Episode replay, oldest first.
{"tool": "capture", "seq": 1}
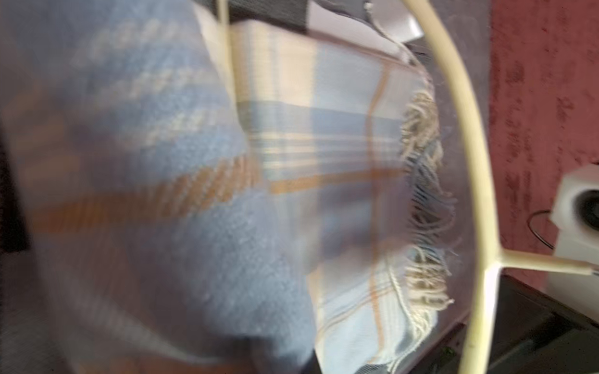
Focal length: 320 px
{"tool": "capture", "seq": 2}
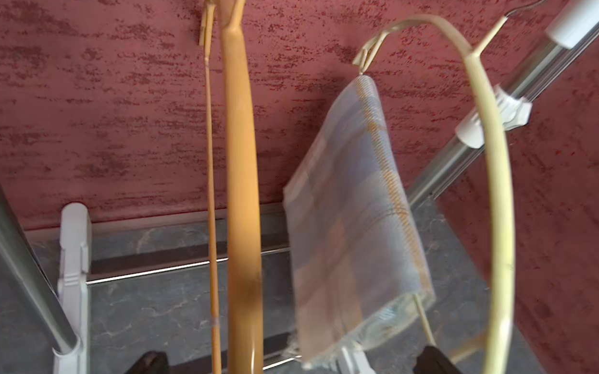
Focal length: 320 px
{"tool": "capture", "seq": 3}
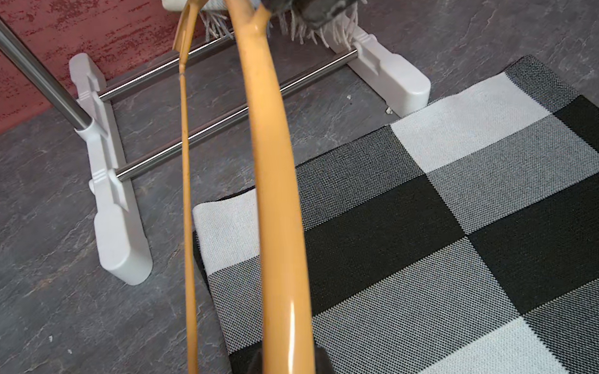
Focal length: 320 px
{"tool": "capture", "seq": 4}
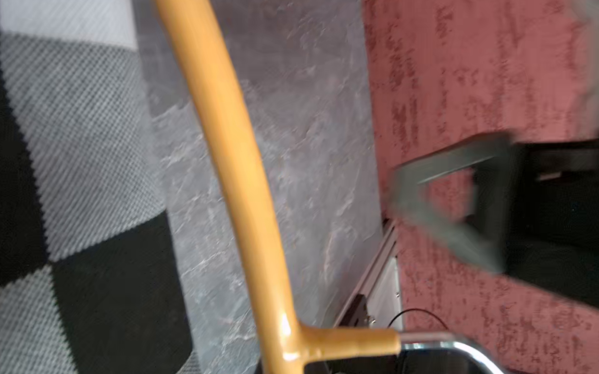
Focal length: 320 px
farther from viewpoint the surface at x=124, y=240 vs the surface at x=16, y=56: the surface at x=124, y=240
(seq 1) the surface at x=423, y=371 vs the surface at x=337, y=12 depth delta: 0.133 metres
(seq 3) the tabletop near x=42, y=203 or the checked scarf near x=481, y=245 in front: the checked scarf
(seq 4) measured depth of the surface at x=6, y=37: 0.094 metres
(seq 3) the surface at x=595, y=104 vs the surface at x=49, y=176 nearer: the surface at x=595, y=104
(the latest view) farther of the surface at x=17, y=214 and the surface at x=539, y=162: the surface at x=539, y=162
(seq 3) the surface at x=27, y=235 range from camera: 0.394 metres
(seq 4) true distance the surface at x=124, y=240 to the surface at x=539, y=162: 0.199 metres
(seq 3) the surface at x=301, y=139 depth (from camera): 0.412 metres
